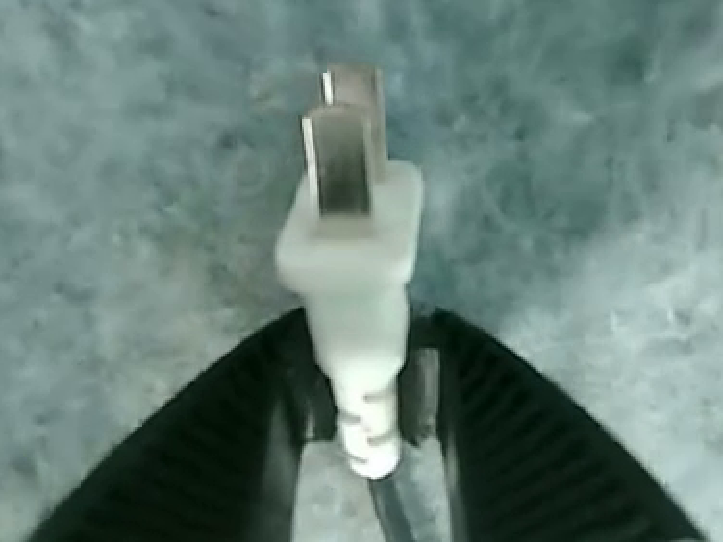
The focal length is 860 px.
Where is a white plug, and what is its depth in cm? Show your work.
Position in the image: (349, 241)
Edges: (276, 264), (410, 275)
Apparent size = sqrt((410 - 276)^2 + (275 - 264)^2) = 134 px
Physical size ≈ 1.5 cm
Depth = focal length * physical size / apparent size = 860 * 1.5 / 134 = 9.6 cm
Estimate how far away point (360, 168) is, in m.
0.095
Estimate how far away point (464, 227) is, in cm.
12.4
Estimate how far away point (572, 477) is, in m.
0.092
